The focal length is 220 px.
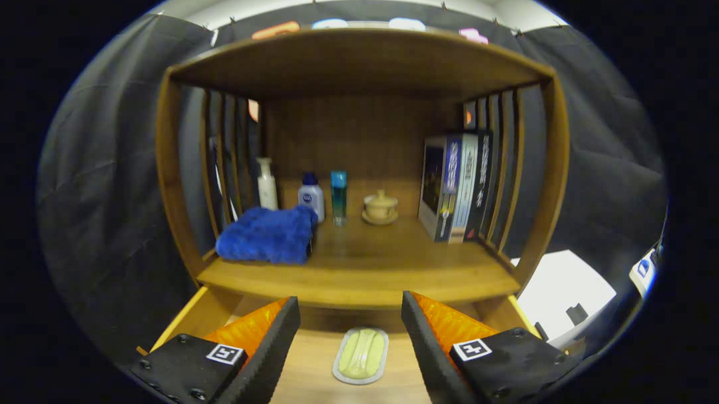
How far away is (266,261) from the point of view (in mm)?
358

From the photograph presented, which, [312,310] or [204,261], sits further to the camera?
[312,310]

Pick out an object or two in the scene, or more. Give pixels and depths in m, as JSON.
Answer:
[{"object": "folded blue fluffy towel", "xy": [266, 235], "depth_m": 0.348}, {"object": "countertop shelf", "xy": [359, 271], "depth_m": 0.347}, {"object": "white pump bottle", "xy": [266, 184], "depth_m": 0.514}, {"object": "wooden cabinet", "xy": [359, 162], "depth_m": 0.578}, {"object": "saucer", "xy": [385, 221], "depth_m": 0.535}, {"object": "grey oval dish", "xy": [361, 355], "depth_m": 0.258}]

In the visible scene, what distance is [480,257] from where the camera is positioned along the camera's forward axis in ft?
1.228

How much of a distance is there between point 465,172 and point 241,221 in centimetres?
45.8

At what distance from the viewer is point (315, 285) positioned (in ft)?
1.000

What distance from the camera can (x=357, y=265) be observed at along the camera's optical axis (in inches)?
14.44

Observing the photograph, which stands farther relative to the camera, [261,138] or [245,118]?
[261,138]

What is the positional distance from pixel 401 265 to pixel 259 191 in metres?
0.397

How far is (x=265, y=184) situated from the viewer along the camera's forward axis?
513 millimetres

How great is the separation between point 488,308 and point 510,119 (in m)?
0.409

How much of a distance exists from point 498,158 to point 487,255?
226 millimetres

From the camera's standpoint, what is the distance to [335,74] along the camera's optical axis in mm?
350

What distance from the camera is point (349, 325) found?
336 mm

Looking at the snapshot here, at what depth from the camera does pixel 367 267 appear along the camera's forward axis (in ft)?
1.182

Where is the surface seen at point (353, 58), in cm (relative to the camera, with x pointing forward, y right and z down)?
(27.5, -0.7, -26.4)

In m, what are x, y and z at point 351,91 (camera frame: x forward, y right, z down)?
(0.481, -0.016, -0.318)

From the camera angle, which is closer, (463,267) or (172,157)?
(172,157)
